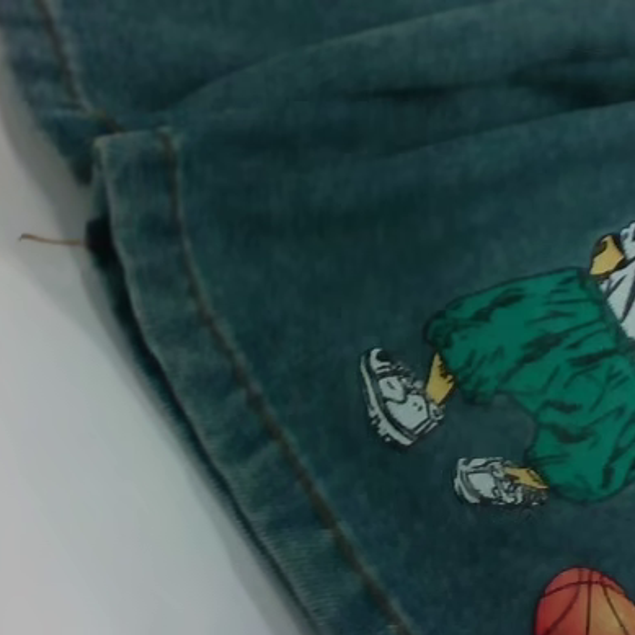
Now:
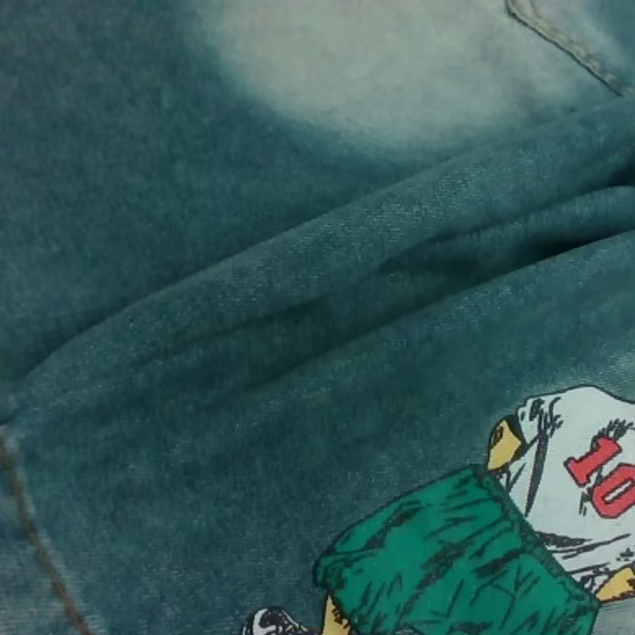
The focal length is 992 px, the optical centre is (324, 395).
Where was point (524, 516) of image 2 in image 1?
[620, 322]
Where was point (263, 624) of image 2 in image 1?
[379, 358]
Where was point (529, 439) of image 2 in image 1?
[630, 256]
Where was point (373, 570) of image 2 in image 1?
[477, 339]
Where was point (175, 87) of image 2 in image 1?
out of view
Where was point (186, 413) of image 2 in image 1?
[322, 164]
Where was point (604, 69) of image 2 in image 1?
out of view
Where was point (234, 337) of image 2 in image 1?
[372, 103]
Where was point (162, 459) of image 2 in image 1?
[297, 200]
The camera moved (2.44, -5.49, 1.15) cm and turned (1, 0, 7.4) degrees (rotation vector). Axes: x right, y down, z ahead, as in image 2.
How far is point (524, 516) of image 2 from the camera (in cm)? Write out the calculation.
Match in image 1: (620, 322)
Lens distortion: small
Without the rotation = (620, 322) rotated by (-1, 0, -7.4) degrees = (609, 302)
Disparity in y = 302 - 516 = -214 px
Pixels from centre = 302 - 395 = -93 px
Depth = (focal length × move down - pixels from centre × move ahead) / disparity = (992 × (-5.49) - (-93) × 1.15) / (-214) = (-5446.08 - (-106.95)) / (-214) = -5339.13 / (-214) = 24.9 cm
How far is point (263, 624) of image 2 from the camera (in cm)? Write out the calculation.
Match in image 1: (379, 358)
Lens distortion: small
Without the rotation = (379, 358) rotated by (-1, 0, -7.4) degrees = (375, 369)
Disparity in y = 369 - 624 = -255 px
Pixels from centre = 369 - 395 = -26 px
Depth = (focal length × move down - pixels from centre × move ahead) / disparity = (992 × (-5.49) - (-26) × 1.15) / (-255) = (-5446.08 - (-29.9)) / (-255) = -5416.18 / (-255) = 21.2 cm
